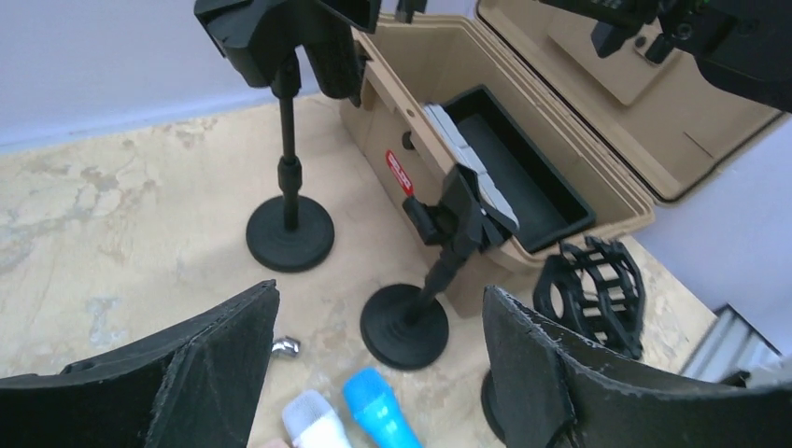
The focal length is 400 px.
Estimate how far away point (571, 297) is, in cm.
30.3
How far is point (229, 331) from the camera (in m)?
0.10
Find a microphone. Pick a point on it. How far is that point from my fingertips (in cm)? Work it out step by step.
Where the fingertips would meet: at (380, 293), depth ~ 14.8 cm
Microphone: at (370, 397), depth ~ 38.5 cm
Ahead = object depth - fingertip depth = 38.5 - 14.8 = 23.7 cm
Right of the fingertips ~ -2.3 cm
Down from the fingertips ~ 13.9 cm
Straight-line distance = sqrt(ahead**2 + right**2 + down**2) = sqrt(23.7**2 + (-2.3)**2 + 13.9**2) = 27.6 cm
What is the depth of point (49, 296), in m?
0.40
